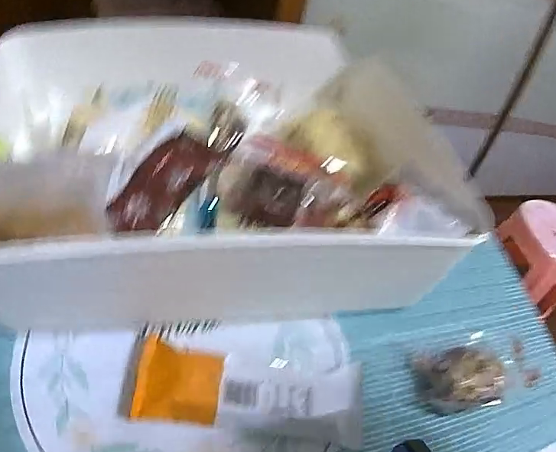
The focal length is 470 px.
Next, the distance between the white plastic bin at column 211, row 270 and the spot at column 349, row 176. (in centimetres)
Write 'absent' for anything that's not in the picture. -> 17.0cm
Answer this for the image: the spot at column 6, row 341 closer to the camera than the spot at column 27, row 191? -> no
